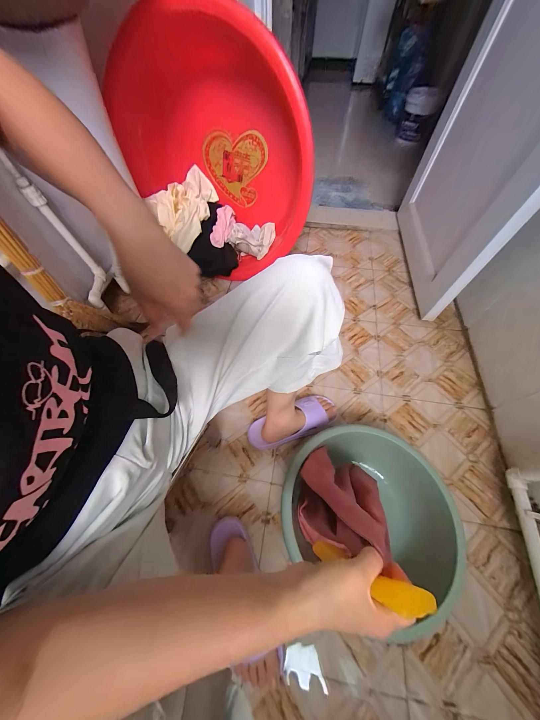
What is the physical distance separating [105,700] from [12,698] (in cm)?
5.9

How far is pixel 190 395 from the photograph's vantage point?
39.1cm

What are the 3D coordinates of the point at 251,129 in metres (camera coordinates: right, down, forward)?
(-0.060, -0.757, 0.756)

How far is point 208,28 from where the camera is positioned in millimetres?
561

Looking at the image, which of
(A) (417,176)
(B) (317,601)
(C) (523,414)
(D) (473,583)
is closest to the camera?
(B) (317,601)

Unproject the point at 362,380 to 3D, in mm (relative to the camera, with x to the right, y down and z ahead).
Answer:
(298, 66, 742)

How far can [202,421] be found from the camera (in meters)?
0.408

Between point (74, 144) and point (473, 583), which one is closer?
point (74, 144)

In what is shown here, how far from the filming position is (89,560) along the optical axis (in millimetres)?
264

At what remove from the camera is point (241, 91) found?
0.667 meters

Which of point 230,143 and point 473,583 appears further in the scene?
point 230,143

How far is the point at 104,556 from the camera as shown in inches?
10.73

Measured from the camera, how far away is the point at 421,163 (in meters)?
0.947

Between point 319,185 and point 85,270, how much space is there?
4.408 ft

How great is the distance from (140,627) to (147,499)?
16.4 centimetres

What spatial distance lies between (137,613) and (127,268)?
12.84 inches

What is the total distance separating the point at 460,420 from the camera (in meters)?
0.659

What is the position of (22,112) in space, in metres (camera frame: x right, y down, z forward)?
(-0.230, -0.230, 0.213)

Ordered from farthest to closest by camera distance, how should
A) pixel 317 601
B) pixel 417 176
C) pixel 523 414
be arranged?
pixel 417 176 → pixel 523 414 → pixel 317 601

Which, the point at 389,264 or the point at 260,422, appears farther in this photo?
the point at 389,264

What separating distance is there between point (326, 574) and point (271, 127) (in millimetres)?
1054

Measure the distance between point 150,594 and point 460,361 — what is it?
944mm

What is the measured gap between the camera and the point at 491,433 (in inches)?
25.20
